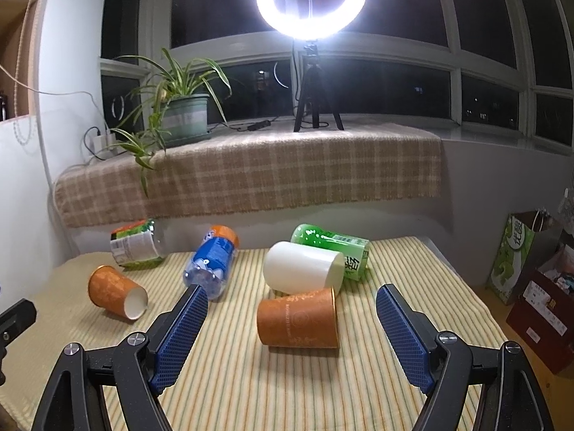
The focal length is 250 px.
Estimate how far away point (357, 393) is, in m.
0.203
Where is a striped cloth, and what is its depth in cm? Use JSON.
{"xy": [245, 407], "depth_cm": 19.5}
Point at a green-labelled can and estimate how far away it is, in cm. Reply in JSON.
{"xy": [354, 249], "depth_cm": 35.3}
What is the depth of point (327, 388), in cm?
21.3
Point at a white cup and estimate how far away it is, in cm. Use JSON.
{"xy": [293, 269], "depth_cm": 31.5}
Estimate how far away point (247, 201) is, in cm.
47.7
